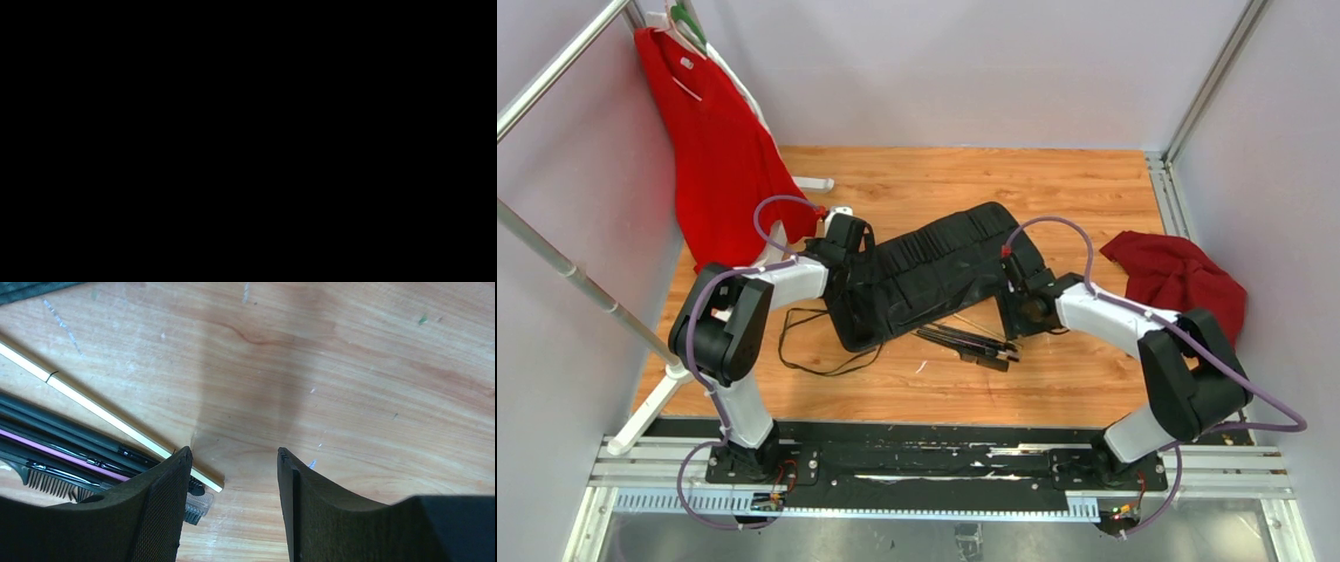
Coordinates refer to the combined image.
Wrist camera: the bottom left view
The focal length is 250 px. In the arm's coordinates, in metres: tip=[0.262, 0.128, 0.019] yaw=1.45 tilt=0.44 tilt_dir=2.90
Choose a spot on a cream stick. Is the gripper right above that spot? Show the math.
Cream stick: pixel (106, 413)
Where the gripper would land: (235, 446)
Offset right in the picture ~ -0.073 m
Offset up in the picture ~ 0.025 m
Picture right, in the arm's axes = (cos(yaw), sin(yaw)) = (cos(1.45), sin(1.45)) = (0.121, 0.993)
Picture up, in the arm's axes = (-sin(yaw), cos(yaw)) = (-0.993, 0.121)
Move = offset right * picture right + offset up * picture up = -0.073 * (0.121, 0.993) + 0.025 * (-0.993, 0.121) = (-0.034, -0.069) m
New position = tip + move = (0.262, 0.128) + (-0.034, -0.069) = (0.228, 0.059) m
Distance to move = sqrt((-0.034)**2 + (-0.069)**2) = 0.077 m
Lined up (within 0.02 m)? 0.077 >= 0.02, so no
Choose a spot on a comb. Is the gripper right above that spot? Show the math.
Comb: pixel (50, 483)
Where the gripper would land: (235, 446)
Offset right in the picture ~ -0.118 m
Offset up in the picture ~ -0.023 m
Picture right, in the arm's axes = (cos(yaw), sin(yaw)) = (cos(1.45), sin(1.45)) = (0.121, 0.993)
Picture up, in the arm's axes = (-sin(yaw), cos(yaw)) = (-0.993, 0.121)
Move = offset right * picture right + offset up * picture up = -0.118 * (0.121, 0.993) + (-0.023) * (-0.993, 0.121) = (0.009, -0.120) m
New position = tip + move = (0.262, 0.128) + (0.009, -0.120) = (0.271, 0.008) m
Distance to move = sqrt(0.009**2 + (-0.120)**2) = 0.120 m
Lined up (within 0.02 m)? 0.120 >= 0.02, so no
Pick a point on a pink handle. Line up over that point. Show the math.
Pink handle: pixel (59, 454)
Where the gripper would land: (235, 446)
Offset right in the picture ~ -0.105 m
Offset up in the picture ~ 0.000 m
Picture right, in the arm's axes = (cos(yaw), sin(yaw)) = (cos(1.45), sin(1.45)) = (0.121, 0.993)
Picture up, in the arm's axes = (-sin(yaw), cos(yaw)) = (-0.993, 0.121)
Move = offset right * picture right + offset up * picture up = -0.105 * (0.121, 0.993) + 0.000 * (-0.993, 0.121) = (-0.013, -0.104) m
New position = tip + move = (0.262, 0.128) + (-0.013, -0.104) = (0.249, 0.024) m
Distance to move = sqrt((-0.013)**2 + (-0.104)**2) = 0.105 m
Lined up to begin with (within 0.02 m)? 0.105 >= 0.02, so no
